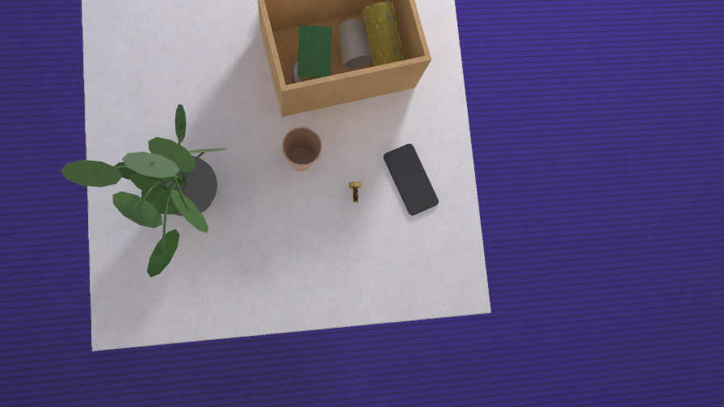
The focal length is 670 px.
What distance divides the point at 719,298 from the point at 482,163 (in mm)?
901

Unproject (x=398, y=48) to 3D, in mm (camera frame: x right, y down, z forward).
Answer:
(75, -317, 1370)

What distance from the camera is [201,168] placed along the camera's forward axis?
4.225 feet

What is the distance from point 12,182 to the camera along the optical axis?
2.003 meters

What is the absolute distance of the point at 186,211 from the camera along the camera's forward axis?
3.249 feet

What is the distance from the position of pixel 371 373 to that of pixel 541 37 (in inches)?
49.40

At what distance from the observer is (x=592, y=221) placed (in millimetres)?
2196

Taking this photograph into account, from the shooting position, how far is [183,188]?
127.8cm

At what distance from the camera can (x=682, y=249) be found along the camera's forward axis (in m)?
2.216

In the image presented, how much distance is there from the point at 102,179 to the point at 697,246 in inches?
76.71

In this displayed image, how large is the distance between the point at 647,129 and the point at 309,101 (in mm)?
1402

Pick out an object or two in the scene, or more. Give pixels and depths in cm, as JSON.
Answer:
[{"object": "jar", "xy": [383, 33], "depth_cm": 135.4}, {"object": "phone", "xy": [410, 179], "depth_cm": 143.4}, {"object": "cup", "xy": [354, 44], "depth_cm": 140.0}, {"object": "bolt", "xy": [355, 187], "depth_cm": 140.7}]

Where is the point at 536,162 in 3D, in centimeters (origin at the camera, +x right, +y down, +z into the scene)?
(57.4, -13.5, 220.5)

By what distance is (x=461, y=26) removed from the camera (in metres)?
2.251

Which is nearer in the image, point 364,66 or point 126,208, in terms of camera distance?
point 126,208

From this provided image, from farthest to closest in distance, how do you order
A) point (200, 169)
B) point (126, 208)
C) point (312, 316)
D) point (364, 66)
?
point (364, 66), point (312, 316), point (200, 169), point (126, 208)

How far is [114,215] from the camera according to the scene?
1.359m

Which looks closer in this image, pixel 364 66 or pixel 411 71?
pixel 411 71
